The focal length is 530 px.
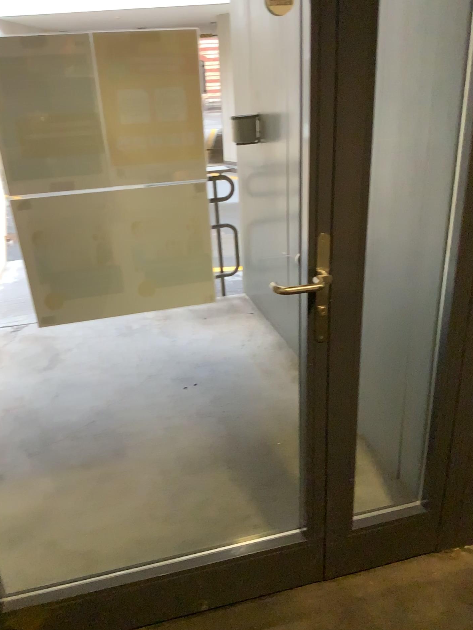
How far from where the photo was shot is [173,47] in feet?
3.54

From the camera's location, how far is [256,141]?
2959mm

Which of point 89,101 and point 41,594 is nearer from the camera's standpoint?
point 89,101

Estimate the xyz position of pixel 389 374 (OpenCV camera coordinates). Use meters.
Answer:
(0.58, 0.23, 2.04)

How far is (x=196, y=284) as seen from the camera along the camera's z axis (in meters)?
1.30

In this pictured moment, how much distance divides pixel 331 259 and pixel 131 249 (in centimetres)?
48

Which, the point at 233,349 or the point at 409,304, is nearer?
the point at 409,304

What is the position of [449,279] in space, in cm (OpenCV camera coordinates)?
(60, -10, 150)

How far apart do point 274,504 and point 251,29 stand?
2.34 m

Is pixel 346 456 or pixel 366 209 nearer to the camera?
pixel 346 456

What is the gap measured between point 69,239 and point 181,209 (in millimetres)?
261

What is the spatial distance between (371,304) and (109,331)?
1.98m

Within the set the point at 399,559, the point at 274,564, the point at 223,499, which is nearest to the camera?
the point at 274,564

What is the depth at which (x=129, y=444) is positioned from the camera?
2.43 metres

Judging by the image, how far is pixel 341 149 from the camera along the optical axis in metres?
1.19

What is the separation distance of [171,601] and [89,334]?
2106 millimetres

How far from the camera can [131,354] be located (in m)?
3.19

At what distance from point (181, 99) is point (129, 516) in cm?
156

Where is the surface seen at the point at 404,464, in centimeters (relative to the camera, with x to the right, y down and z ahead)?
(63, 56, 200)

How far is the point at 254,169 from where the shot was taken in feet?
9.93

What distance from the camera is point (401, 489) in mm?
2017

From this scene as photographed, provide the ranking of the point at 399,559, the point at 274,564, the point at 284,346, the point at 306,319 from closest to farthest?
the point at 306,319, the point at 274,564, the point at 399,559, the point at 284,346

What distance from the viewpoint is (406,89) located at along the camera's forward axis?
5.36 feet
